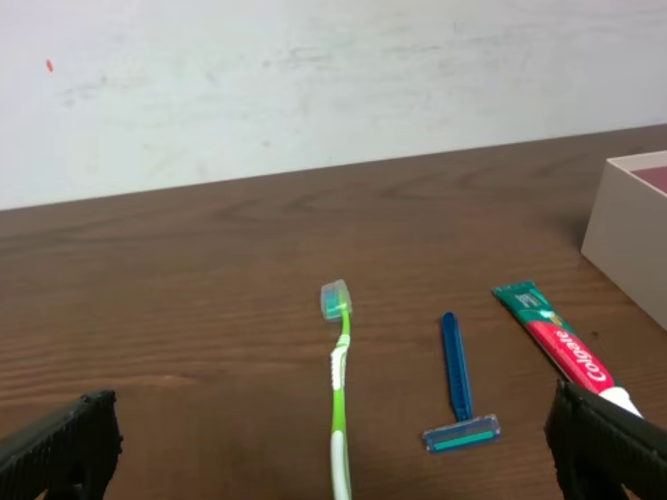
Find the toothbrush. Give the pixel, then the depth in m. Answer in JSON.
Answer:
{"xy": [339, 382], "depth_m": 0.309}

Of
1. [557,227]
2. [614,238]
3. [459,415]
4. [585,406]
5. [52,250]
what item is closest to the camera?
[585,406]

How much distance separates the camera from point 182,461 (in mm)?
268

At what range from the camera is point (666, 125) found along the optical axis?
666 millimetres

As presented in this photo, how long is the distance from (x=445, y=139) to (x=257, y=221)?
29.6 cm

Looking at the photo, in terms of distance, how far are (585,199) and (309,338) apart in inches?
14.02

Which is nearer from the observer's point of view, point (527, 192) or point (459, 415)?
point (459, 415)

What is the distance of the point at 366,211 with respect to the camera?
51.1 centimetres

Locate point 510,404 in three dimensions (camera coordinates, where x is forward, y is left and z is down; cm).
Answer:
(28.7, -11.2, 9.8)

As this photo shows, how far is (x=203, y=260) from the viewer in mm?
452

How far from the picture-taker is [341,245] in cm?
45.6

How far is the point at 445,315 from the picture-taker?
0.346m

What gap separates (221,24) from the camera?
50.6 centimetres

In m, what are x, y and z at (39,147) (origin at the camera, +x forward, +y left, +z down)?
(0.547, 0.364, -0.127)

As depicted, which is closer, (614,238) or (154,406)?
(154,406)

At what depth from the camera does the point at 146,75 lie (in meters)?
0.522

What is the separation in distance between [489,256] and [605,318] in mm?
109

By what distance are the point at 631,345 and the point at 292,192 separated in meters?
0.385
